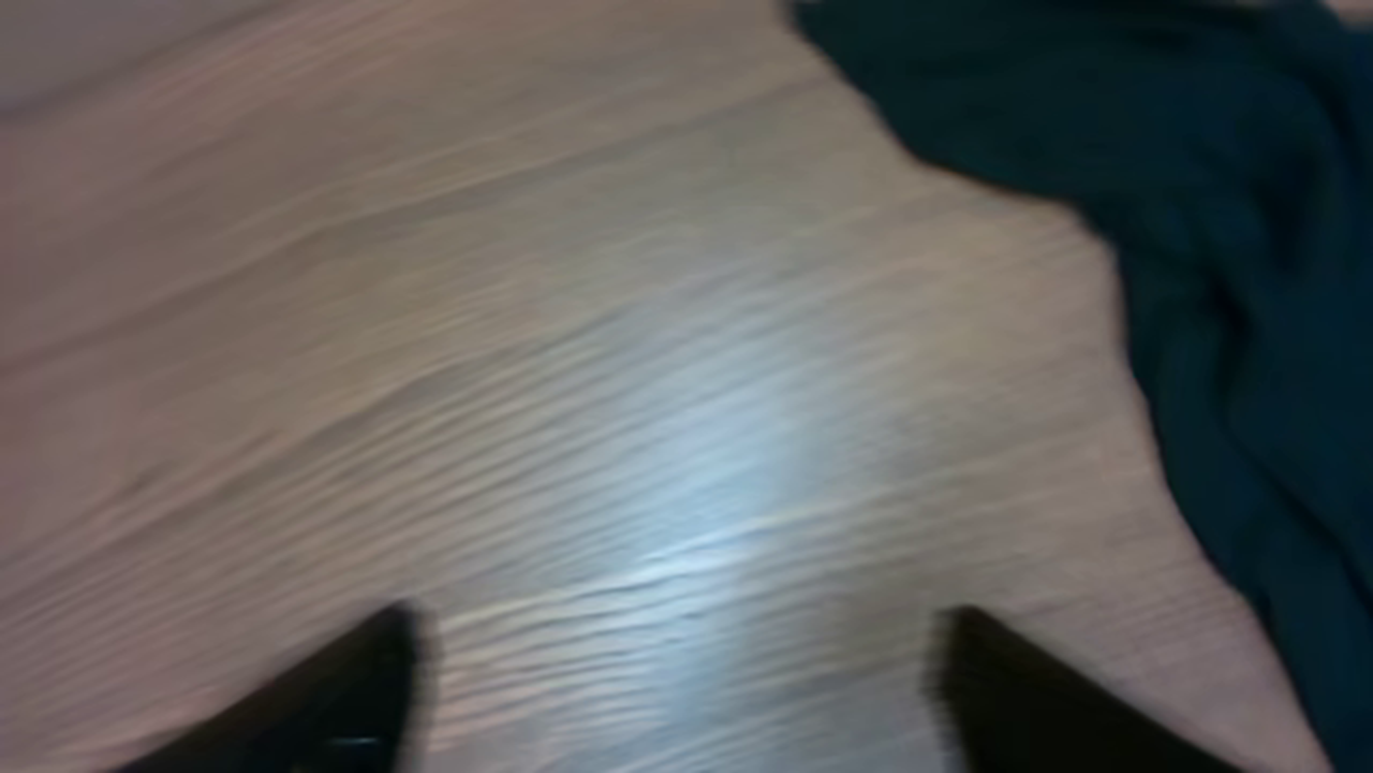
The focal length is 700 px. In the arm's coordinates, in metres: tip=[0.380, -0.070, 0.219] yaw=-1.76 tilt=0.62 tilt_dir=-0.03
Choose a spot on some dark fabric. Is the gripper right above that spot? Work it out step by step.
Dark fabric: pixel (1165, 110)
Where the gripper would land: (741, 552)
Gap right in the image ≈ 0.197 m
Gap up in the image ≈ 0.199 m
Image right, in the arm's axes = (cos(yaw), sin(yaw)) = (cos(-1.76), sin(-1.76)) = (-0.188, -0.982)
Image up, in the arm's axes = (-sin(yaw), cos(yaw)) = (0.982, -0.188)
Move = gap right · image right + gap up · image up = 0.197 · (-0.188, -0.982) + 0.199 · (0.982, -0.188) = (0.158, -0.231) m
Target = tip + move = (0.380, -0.070) + (0.158, -0.231) = (0.538, -0.301) m
Length of the move = √(0.158² + (-0.231)²) = 0.280 m
Lined up (within 0.02 m)? 0.280 ≥ 0.02, so no
